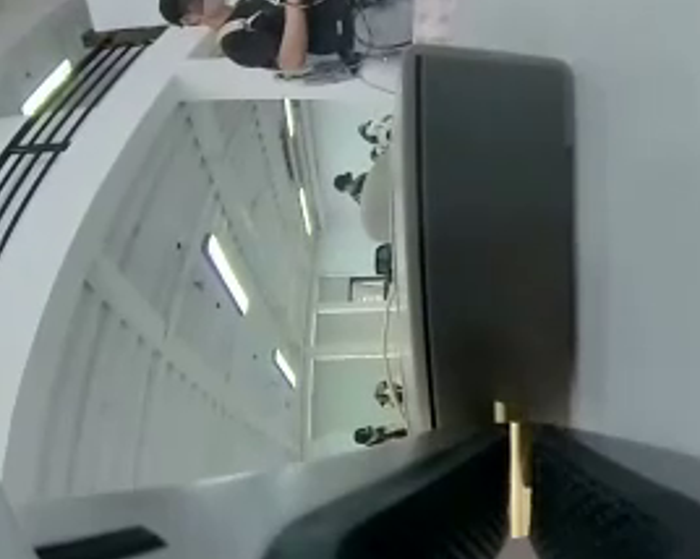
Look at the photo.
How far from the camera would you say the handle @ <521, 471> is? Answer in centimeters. 9.8 cm.
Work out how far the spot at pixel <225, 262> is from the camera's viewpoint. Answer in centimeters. 391.1 cm.
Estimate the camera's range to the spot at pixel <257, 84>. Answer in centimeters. 290.2 cm.
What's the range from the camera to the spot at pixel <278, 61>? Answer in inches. 55.4 in.
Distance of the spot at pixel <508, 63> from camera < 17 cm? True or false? True.
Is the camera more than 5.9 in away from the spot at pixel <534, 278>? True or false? False.
